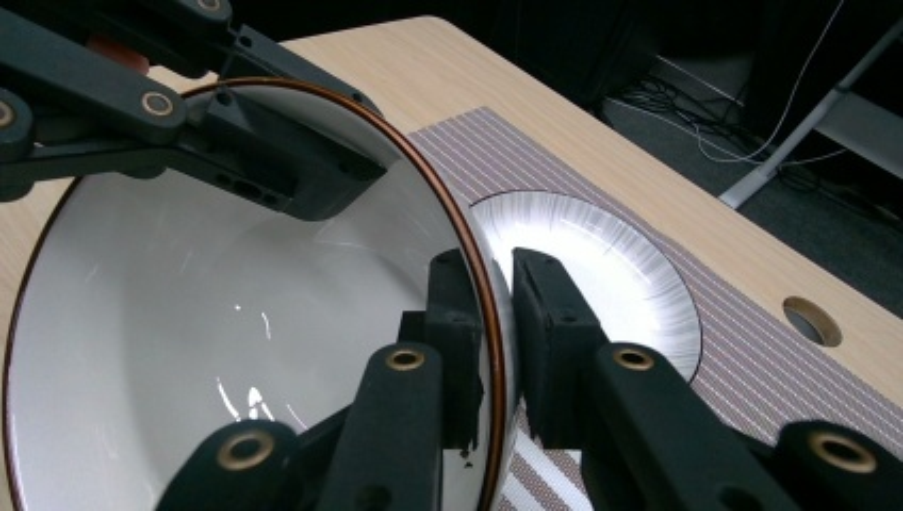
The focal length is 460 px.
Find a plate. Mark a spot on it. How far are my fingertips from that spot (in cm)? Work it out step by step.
Where the fingertips would meet: pixel (487, 282), depth ≈ 11.2 cm
Plate: pixel (629, 282), depth ≈ 35.1 cm
Ahead = object depth - fingertip depth = 35.1 - 11.2 = 23.9 cm
Right of the fingertips ≈ 12.7 cm
Down from the fingertips ≈ 1.4 cm
Straight-line distance = √(ahead² + right² + down²) = √(23.9² + 12.7² + 1.4²) = 27.1 cm
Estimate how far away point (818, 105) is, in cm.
154.2
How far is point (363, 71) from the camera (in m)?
0.49
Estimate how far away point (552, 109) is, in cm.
52.3
